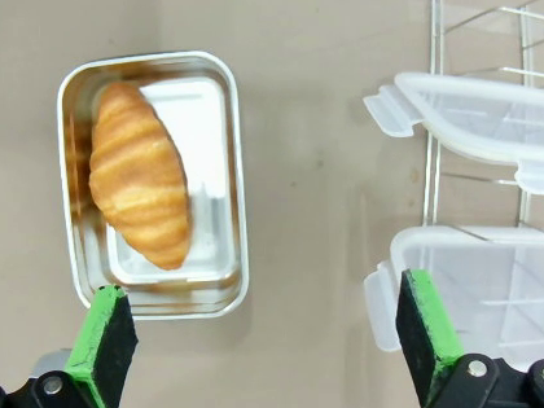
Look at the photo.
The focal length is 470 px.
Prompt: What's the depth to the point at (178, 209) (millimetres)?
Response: I'd say 341 millimetres.

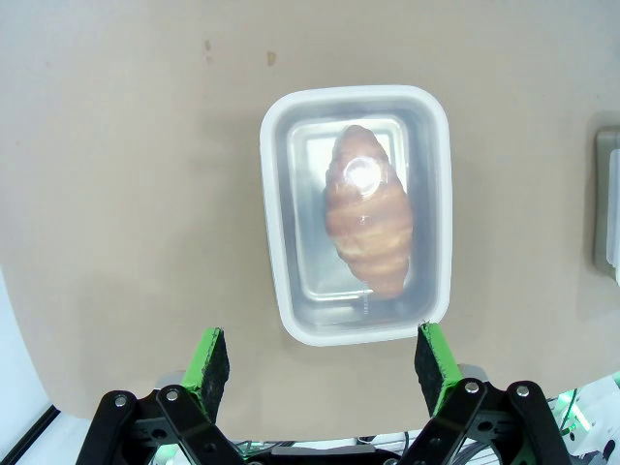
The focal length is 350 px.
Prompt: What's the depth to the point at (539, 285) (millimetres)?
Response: I'd say 322 millimetres.

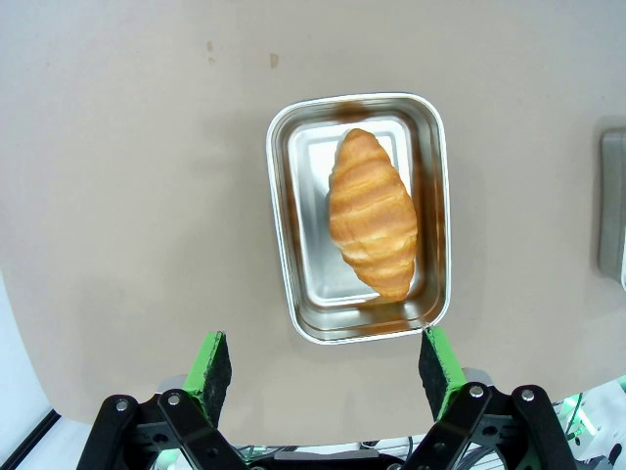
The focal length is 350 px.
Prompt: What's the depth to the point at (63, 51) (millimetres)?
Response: I'd say 262 millimetres.

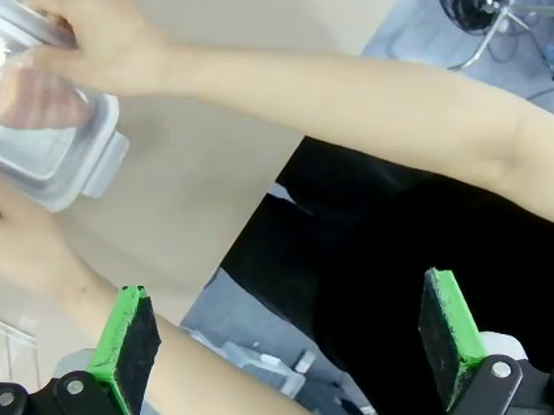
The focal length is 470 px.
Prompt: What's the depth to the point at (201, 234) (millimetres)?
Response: I'd say 571 millimetres.

